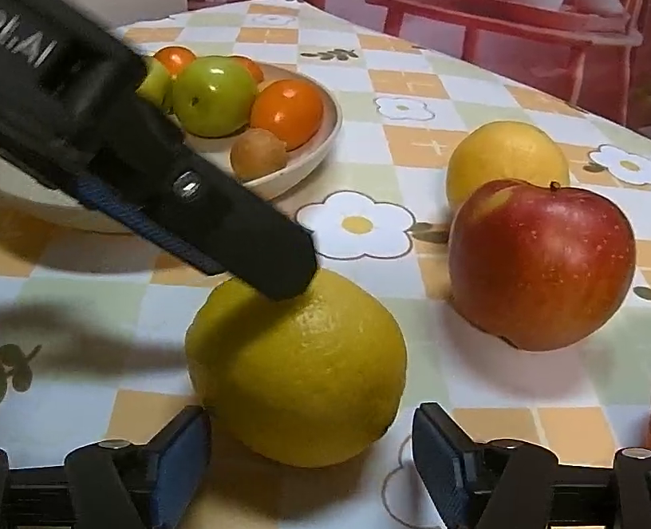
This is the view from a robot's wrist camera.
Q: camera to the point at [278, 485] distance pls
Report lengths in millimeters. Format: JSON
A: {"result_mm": 162}
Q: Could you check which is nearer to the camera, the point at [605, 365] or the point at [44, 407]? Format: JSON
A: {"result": "point at [44, 407]"}
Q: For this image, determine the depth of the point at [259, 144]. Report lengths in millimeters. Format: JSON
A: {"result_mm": 273}
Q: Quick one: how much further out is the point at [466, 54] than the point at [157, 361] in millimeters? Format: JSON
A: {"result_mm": 682}
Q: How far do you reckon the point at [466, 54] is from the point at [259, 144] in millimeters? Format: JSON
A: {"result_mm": 714}
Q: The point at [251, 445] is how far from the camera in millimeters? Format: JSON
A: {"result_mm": 138}
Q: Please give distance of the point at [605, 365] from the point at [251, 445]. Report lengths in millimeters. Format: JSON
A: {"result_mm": 141}
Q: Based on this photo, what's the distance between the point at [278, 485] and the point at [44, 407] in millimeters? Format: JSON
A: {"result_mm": 83}
